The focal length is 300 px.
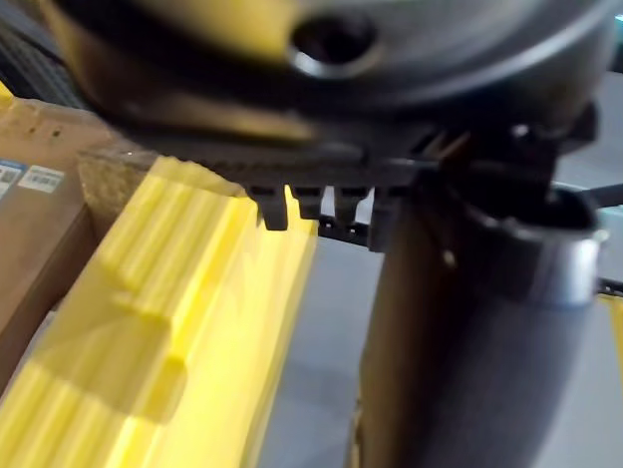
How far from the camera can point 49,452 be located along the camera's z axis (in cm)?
9.5

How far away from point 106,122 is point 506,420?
8.7 cm

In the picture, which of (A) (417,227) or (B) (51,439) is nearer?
(A) (417,227)

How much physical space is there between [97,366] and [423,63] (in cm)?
13.6

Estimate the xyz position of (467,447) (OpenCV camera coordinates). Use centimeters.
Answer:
(2.8, 3.8, 4.9)

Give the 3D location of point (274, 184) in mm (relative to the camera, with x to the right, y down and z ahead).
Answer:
(-10, -13, 81)

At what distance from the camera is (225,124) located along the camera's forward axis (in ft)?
0.171

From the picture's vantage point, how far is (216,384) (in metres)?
0.173

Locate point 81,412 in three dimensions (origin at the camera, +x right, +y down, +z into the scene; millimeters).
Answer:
(-80, 62, 101)

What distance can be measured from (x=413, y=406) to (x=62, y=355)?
0.127 metres

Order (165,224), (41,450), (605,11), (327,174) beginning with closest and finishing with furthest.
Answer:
(605,11) < (327,174) < (41,450) < (165,224)

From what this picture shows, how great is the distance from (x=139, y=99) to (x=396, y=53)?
41mm

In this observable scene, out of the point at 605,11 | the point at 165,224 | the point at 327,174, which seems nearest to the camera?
the point at 605,11

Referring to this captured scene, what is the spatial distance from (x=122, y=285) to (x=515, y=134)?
139mm

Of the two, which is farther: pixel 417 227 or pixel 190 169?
pixel 190 169

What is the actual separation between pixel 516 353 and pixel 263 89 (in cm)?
5.7

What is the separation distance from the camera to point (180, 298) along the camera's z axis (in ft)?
0.390

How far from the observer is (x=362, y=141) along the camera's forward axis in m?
0.054

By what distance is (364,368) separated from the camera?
0.071 metres

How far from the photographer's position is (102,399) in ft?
0.338

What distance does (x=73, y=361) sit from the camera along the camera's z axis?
0.110 metres

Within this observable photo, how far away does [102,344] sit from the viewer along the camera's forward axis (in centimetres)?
11.2

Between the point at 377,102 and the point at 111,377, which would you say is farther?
the point at 111,377
